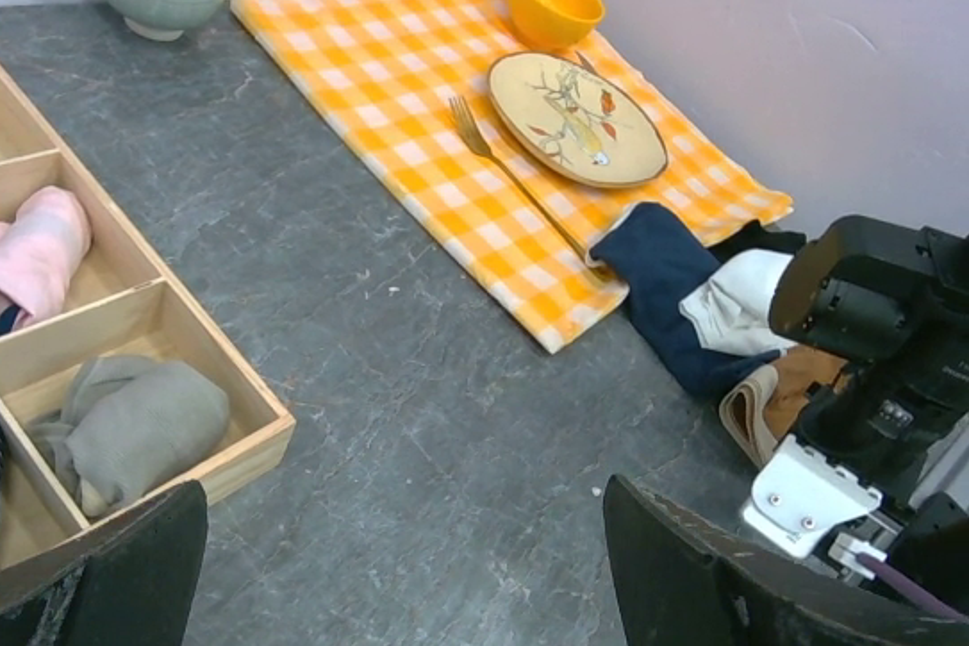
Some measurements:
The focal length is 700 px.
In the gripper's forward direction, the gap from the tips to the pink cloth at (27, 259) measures 8 inches.
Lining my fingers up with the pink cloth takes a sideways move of 8 inches left.
